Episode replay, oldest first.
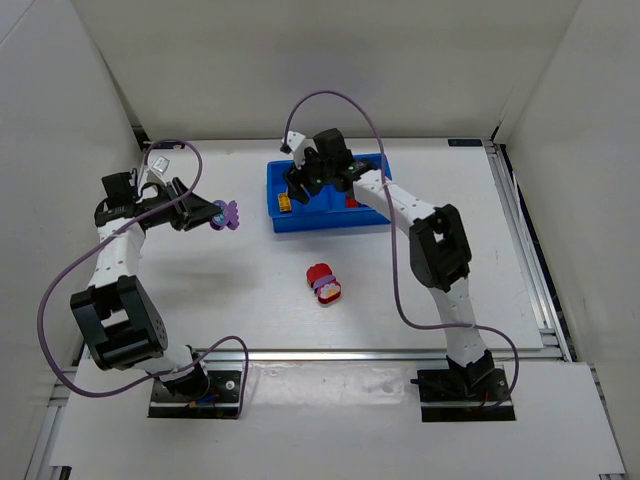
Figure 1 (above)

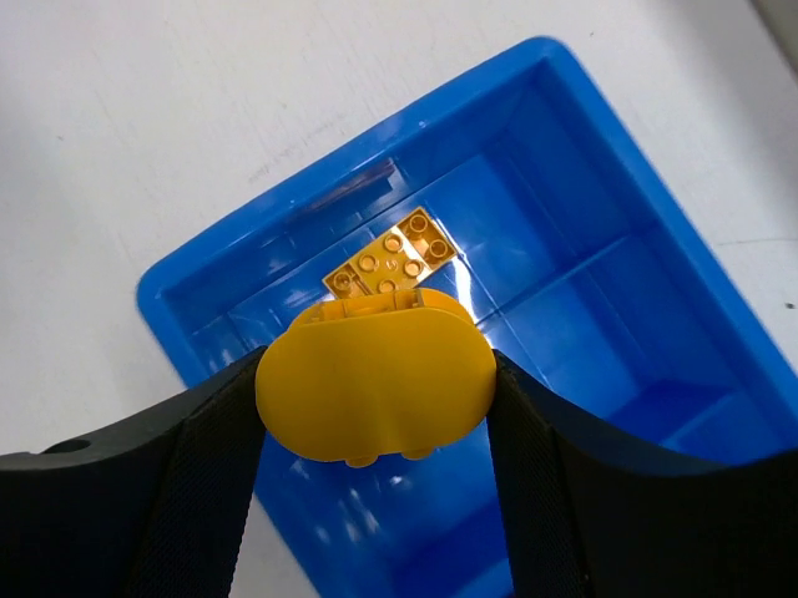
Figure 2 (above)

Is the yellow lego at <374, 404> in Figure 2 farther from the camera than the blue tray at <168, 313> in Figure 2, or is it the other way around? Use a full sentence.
Of the yellow lego at <374, 404> in Figure 2 and the blue tray at <168, 313> in Figure 2, the more remote from the camera is the blue tray.
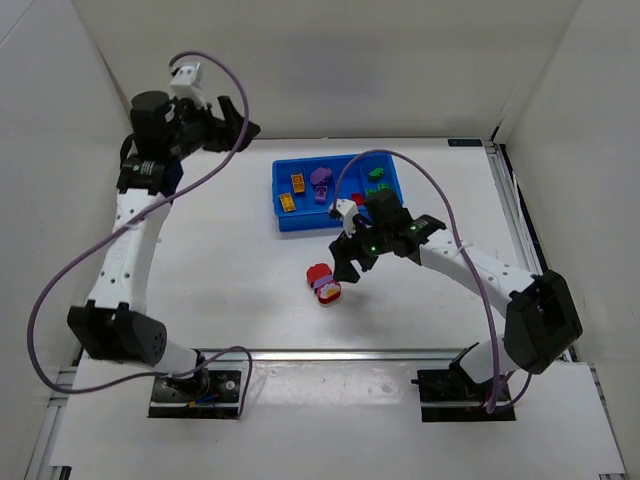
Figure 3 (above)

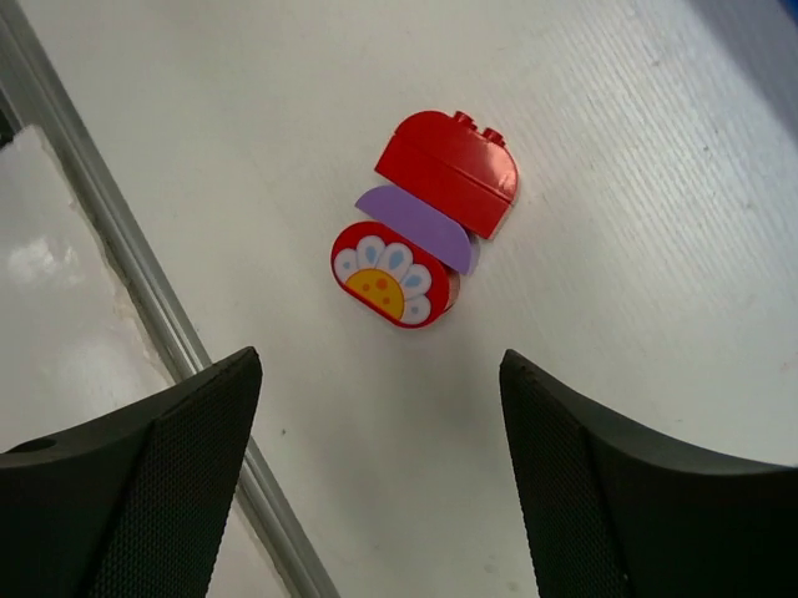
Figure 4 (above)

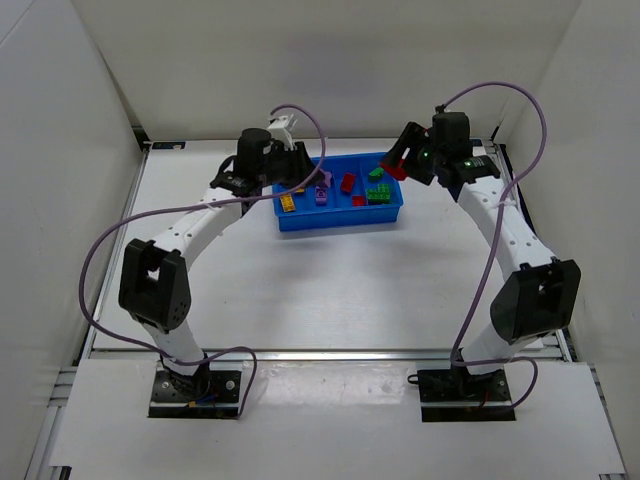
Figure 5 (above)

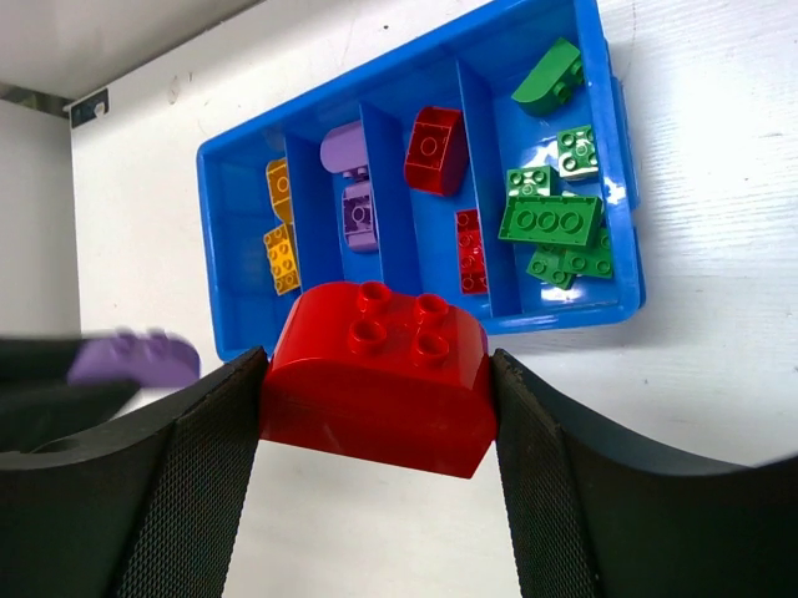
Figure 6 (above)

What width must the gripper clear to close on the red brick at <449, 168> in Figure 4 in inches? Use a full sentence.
Width-wise, the red brick at <449, 168> in Figure 4 comes in at 1.5 inches.
